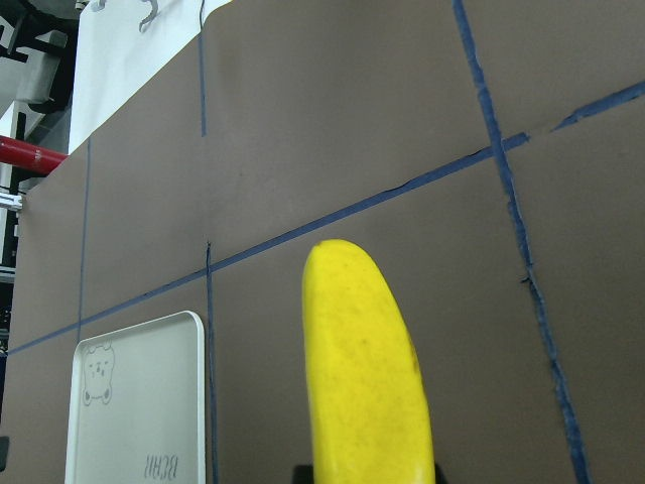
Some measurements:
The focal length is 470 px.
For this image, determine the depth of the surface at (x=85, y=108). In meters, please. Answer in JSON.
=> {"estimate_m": 1.331}
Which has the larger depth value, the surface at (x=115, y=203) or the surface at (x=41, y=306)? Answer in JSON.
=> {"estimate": "surface at (x=41, y=306)"}
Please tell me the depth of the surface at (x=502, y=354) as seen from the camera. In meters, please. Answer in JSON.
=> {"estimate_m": 0.356}
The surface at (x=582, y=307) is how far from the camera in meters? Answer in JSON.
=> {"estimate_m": 0.326}
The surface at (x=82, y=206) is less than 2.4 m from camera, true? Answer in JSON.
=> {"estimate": true}
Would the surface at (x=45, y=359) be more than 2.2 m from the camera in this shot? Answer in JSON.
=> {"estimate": false}
